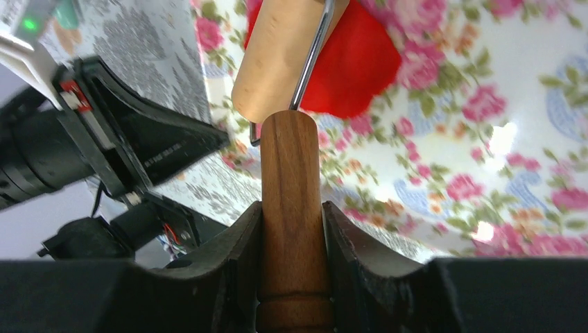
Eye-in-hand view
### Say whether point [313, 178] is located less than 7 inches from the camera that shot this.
yes

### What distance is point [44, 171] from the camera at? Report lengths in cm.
Roughly 20.3 centimeters.

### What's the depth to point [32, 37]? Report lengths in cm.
16.8 centimeters, roughly.

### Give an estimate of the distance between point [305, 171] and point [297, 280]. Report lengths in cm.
It comes to 4.5 centimeters.

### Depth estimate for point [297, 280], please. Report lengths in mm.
I'd say 103 millimeters.

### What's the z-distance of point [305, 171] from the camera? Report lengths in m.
Point [305, 171] sits about 0.128 meters away.

